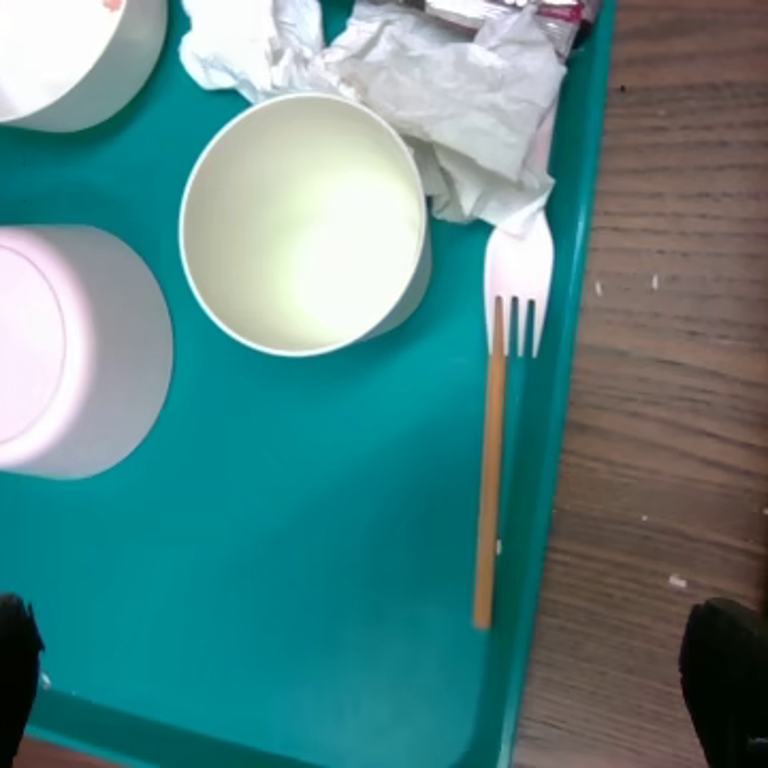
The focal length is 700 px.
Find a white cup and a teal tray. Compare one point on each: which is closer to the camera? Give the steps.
White cup: pixel (35, 344), depth ≈ 26.7 cm
Teal tray: pixel (244, 572), depth ≈ 29.7 cm
Depths: 26.7 < 29.7
Closer to the camera: white cup
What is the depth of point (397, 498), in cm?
28.1
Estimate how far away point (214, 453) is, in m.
0.30
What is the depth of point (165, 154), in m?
0.31
